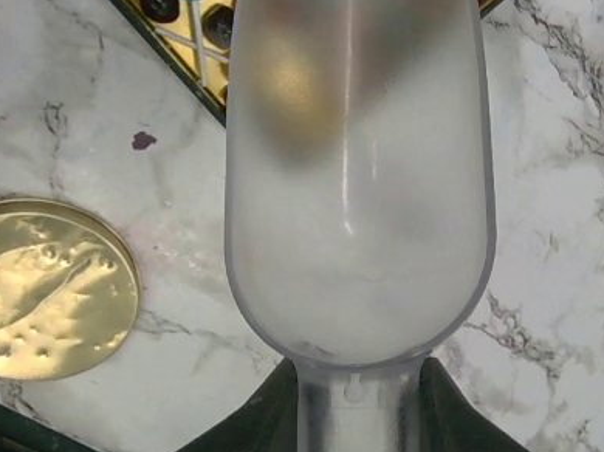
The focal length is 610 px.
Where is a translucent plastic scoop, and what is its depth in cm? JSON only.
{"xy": [361, 183], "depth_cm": 12.2}
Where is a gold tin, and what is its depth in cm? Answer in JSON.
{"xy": [27, 282], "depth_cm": 25.4}
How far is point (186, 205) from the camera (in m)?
0.274
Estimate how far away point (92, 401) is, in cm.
30.1
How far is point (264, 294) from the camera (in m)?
0.122
